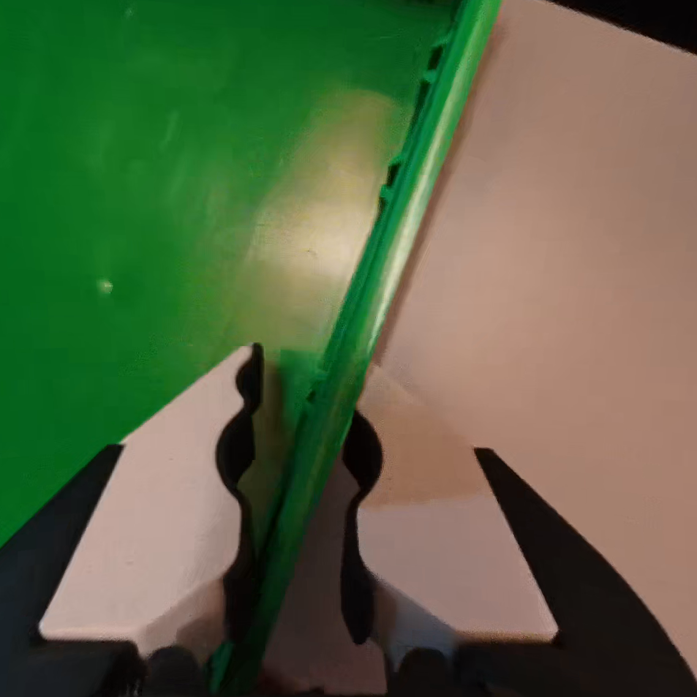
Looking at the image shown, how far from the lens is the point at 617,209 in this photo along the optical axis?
17.9cm

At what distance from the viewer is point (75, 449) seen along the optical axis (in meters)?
0.18

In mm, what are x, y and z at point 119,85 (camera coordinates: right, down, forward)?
(-86, -96, 184)

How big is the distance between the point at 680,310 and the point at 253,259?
0.475 ft

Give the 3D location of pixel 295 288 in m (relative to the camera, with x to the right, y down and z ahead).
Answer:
(-0.021, -0.021, 0.180)

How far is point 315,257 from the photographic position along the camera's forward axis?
0.591 feet

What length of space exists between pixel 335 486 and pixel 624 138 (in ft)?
0.50

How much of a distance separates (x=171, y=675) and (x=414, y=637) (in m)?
0.03

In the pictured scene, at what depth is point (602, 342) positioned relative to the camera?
178 mm

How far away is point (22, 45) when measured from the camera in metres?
0.19

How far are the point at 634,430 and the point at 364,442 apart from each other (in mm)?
121

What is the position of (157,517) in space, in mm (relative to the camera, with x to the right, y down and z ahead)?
(-31, 27, 73)

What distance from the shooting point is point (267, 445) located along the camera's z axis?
0.588ft

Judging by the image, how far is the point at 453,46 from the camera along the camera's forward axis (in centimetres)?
9.6

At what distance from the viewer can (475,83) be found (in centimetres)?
18.2

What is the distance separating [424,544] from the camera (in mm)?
74
